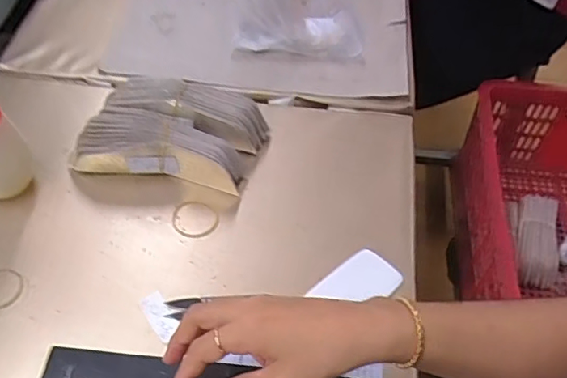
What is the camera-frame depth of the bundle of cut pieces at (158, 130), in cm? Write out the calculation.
Edge pixels: (89, 118), (267, 145)
Actual size across the view ≈ 19.8 cm
Size in pixels = √((267 - 89)² + (145 - 118)²) = 180 px
Focal length ≈ 530 px
Depth = focal length × actual size / size in pixels = 530 × 19.8 / 180 = 58.3 cm
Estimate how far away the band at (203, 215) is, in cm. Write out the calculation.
Edge pixels: (171, 219), (219, 219)
Actual size across the view ≈ 5.0 cm
Size in pixels = 219 - 171 = 48 px
Depth = focal length × actual size / size in pixels = 530 × 5.0 / 48 = 55.2 cm
